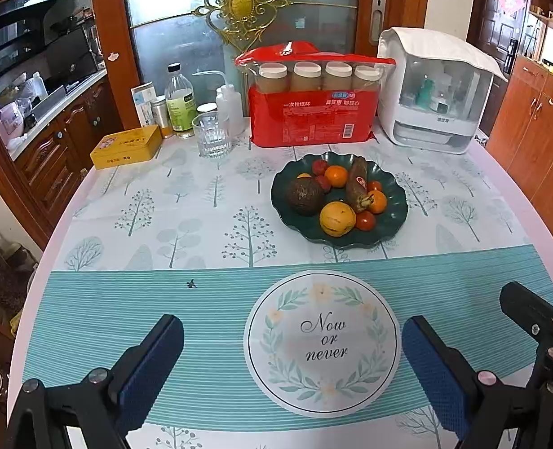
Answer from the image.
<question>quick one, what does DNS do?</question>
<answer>Translates domain names to IP addresses</answer>
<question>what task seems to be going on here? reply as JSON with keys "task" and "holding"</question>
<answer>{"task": "unclear, possibly about to pick something from the table", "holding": null}</answer>
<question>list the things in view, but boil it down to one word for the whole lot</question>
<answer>Kitchenware</answer>
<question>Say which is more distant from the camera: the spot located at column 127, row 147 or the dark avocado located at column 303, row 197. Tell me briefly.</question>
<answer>That would be the spot located at column 127, row 147.</answer>
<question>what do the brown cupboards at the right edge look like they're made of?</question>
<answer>The cupboards look like they're made of wood.</answer>
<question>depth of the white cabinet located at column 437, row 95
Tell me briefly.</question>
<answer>Approximately 51.8 cm.</answer>
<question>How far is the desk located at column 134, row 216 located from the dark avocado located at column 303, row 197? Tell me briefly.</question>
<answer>Around 32.3 cm.</answer>
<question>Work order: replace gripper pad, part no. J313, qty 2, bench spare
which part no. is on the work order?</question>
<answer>The part number on the work order is J313.</answer>
